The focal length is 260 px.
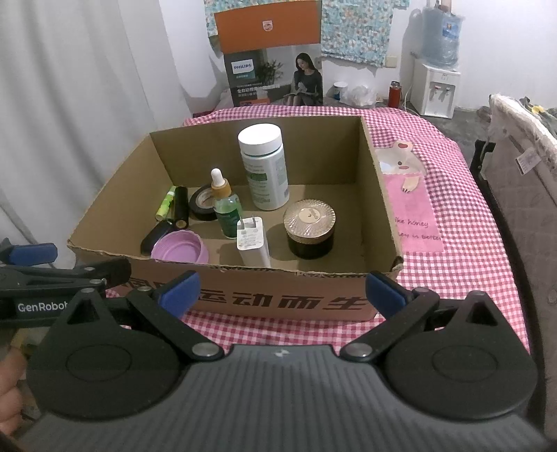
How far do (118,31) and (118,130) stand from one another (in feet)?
1.953

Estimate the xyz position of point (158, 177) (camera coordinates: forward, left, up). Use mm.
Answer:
(380, 197, 61)

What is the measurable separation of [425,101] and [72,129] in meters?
2.037

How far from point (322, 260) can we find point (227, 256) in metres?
0.118

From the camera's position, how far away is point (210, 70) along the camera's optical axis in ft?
5.199

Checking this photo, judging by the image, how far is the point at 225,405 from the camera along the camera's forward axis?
0.040 m

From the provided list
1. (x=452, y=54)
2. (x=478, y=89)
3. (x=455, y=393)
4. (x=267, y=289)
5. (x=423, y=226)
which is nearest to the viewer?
(x=455, y=393)

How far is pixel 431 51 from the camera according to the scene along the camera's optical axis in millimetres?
1199

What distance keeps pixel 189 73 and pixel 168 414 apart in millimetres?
1669

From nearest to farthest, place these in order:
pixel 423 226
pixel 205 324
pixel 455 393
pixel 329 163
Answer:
1. pixel 455 393
2. pixel 205 324
3. pixel 423 226
4. pixel 329 163

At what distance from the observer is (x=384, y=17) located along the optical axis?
48.10 inches

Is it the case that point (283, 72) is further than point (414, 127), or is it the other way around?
point (283, 72)

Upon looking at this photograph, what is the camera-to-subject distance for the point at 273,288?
0.191m

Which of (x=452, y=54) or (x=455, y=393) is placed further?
(x=452, y=54)

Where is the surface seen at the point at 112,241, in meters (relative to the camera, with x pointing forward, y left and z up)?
(0.276, 0.213, -0.032)

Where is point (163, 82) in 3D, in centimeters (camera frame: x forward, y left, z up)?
(125.3, 69.2, 77.0)

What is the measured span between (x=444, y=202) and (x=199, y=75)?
1625mm

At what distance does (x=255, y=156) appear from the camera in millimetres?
303

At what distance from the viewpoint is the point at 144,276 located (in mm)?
192

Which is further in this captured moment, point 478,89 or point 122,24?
point 478,89

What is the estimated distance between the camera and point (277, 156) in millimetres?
310

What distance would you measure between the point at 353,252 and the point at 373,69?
171.5cm

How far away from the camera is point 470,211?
0.314 m
